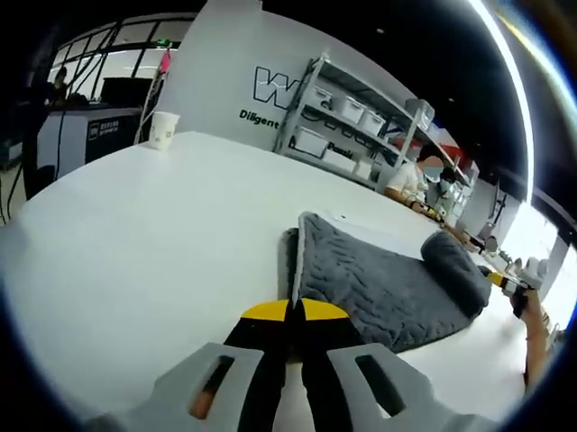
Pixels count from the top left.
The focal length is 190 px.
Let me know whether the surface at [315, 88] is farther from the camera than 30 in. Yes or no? Yes
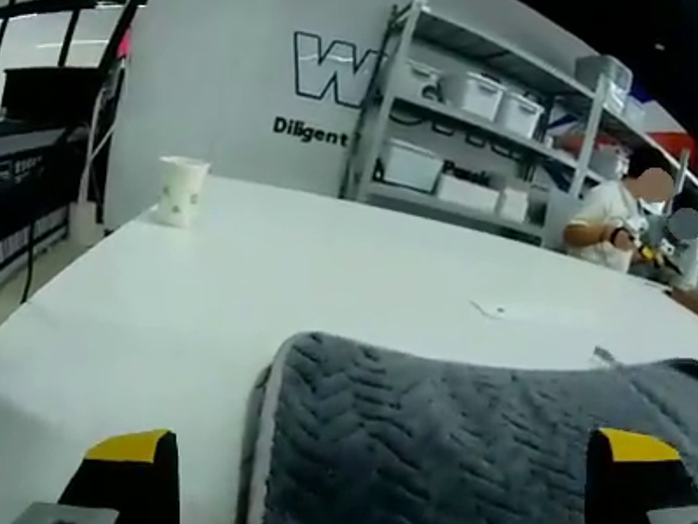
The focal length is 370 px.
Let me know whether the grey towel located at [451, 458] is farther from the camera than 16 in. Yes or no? No
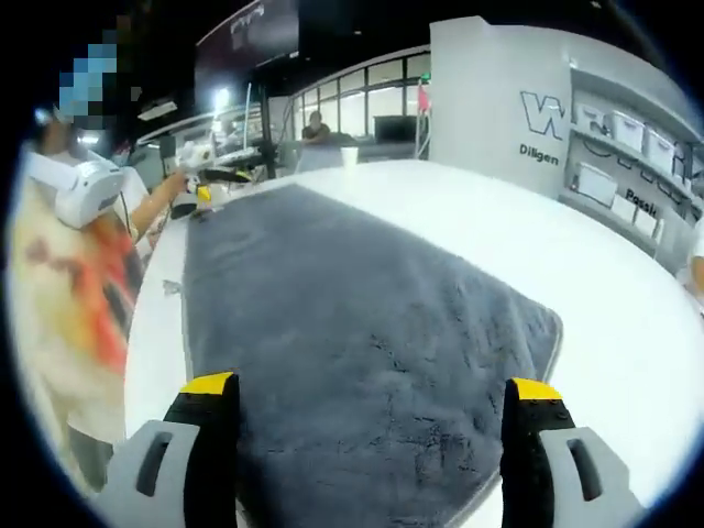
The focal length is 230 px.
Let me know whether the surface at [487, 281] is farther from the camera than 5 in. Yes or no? Yes
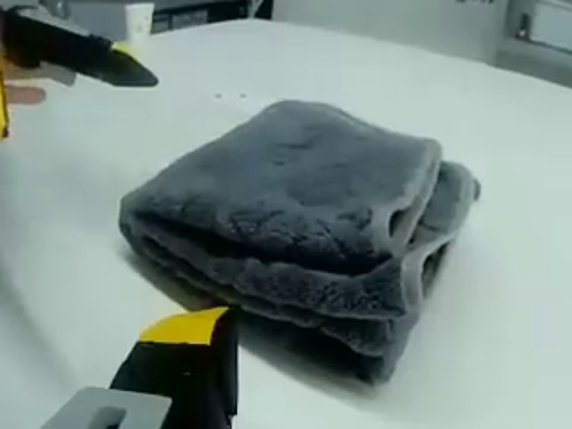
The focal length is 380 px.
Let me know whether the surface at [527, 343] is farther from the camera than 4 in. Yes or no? Yes
